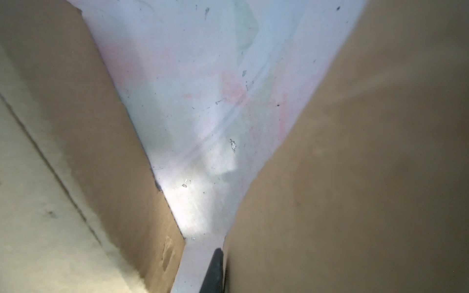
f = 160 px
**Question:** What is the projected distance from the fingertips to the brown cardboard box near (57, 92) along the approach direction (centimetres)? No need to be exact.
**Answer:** Roughly 1 centimetre

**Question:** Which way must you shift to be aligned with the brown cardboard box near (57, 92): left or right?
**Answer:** Left

